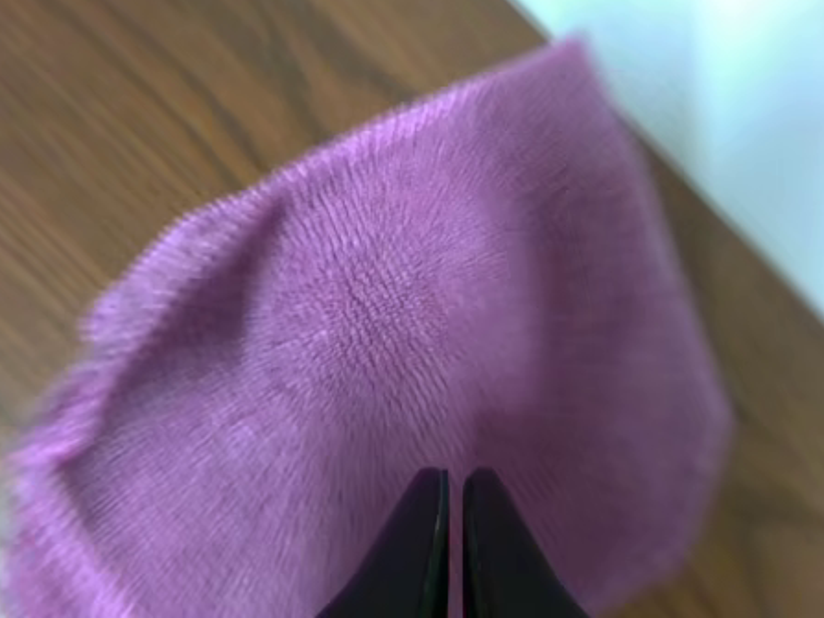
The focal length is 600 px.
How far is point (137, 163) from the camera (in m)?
0.221
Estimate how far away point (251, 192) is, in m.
0.228
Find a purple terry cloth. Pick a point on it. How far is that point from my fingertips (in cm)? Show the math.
Where the fingertips would meet: pixel (446, 499), depth ≈ 9.5 cm
Purple terry cloth: pixel (413, 310), depth ≈ 22.6 cm
Ahead = object depth − fingertip depth = 22.6 − 9.5 = 13.1 cm
Right of the fingertips ≈ -1.4 cm
Down from the fingertips ≈ -2.5 cm
Total distance = √(ahead² + right² + down²) = √(13.1² + (-1.4)² + (-2.5)²) = 13.4 cm
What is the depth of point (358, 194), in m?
0.230
